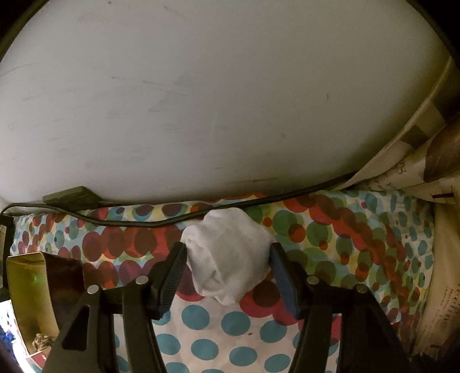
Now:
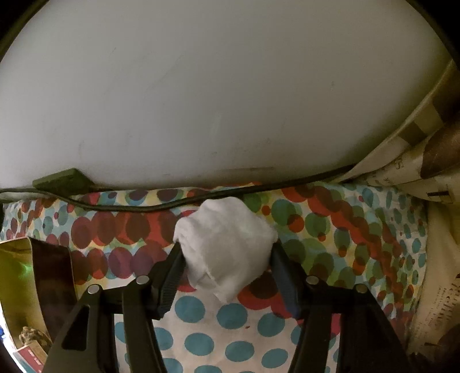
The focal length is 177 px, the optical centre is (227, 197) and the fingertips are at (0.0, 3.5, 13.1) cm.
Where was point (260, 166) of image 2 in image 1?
[263, 177]
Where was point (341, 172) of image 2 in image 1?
[343, 180]
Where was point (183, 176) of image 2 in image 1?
[187, 191]
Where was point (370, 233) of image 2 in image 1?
[373, 239]
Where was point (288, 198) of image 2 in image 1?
[289, 208]
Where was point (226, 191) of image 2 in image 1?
[229, 205]
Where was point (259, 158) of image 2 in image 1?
[260, 170]
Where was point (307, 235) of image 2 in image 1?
[308, 245]
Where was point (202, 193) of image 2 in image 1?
[206, 207]
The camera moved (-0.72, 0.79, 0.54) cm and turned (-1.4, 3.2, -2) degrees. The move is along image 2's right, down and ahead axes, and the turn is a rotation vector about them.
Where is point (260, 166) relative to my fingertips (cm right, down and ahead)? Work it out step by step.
In image 1: (263, 177)
Lens distortion: small
Corrected for the turn = (263, 177) rotated by (1.4, -3.2, 2) degrees = (254, 174)
Parallax in y = 174 - 166 = 8 px, too small to triangulate
Estimated depth ~ 14.6 cm
Right of the camera = (x - centre x) * depth / focal length = (260 - 227) * 14.6 / 177 = 2.7 cm
Down from the camera = (y - centre y) * depth / focal length = (166 - 197) * 14.6 / 177 = -2.6 cm
Offset = (right, down, depth) - fingertips = (2.7, -2.6, 14.6) - (0.0, 3.5, 13.1) = (2.7, -6.1, 1.5) cm
Between the fingers? no
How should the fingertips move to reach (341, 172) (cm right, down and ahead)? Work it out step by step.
In image 1: (343, 180)
Lens distortion: too large to triangulate
Estimated depth ~ 13.8 cm
Right of the camera ~ 10.6 cm
Down from the camera ~ -2.3 cm
Offset = (right, down, depth) - fingertips = (10.6, -2.3, 13.8) - (0.0, 3.5, 13.1) = (10.6, -5.8, 0.7) cm
Between the fingers? no
